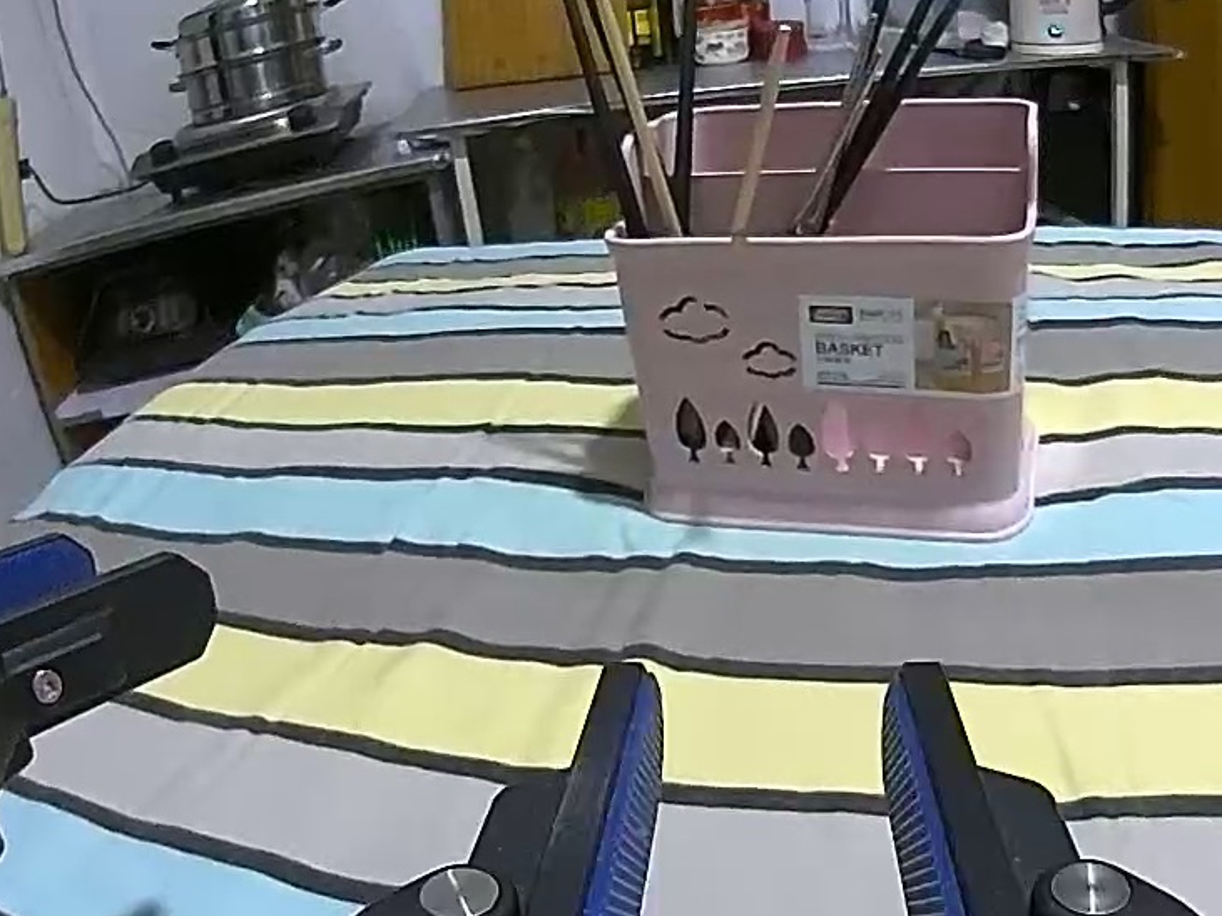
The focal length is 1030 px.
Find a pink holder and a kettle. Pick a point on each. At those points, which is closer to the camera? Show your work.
Pink holder: pixel (821, 383), depth ≈ 35.0 cm
Kettle: pixel (1064, 7), depth ≈ 139.0 cm
Depths: 35.0 < 139.0
Answer: pink holder
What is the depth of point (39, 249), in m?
1.229
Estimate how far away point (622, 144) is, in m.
0.361
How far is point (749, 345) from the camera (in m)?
0.351
